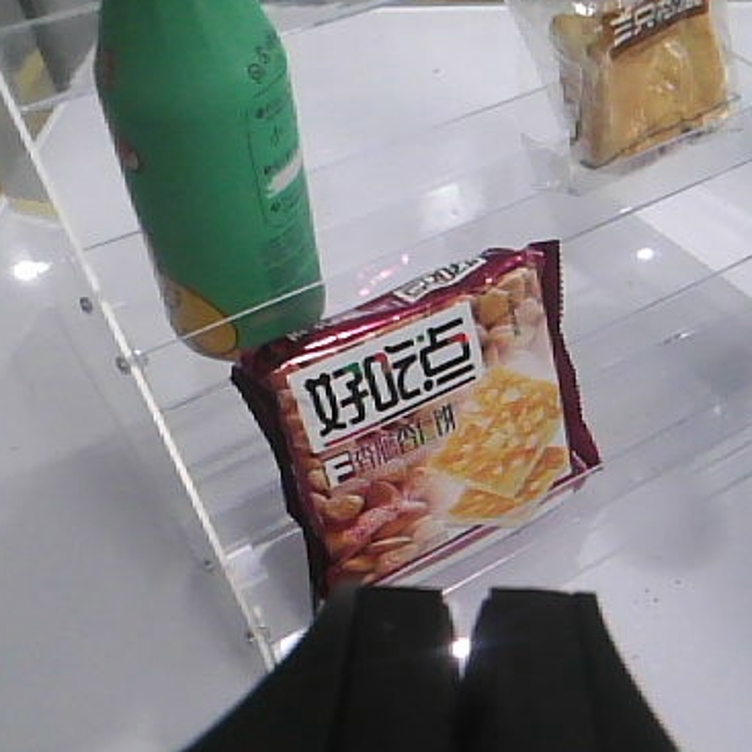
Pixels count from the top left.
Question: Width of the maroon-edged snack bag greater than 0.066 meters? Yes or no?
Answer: Yes.

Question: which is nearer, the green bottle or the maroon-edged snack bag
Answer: The green bottle.

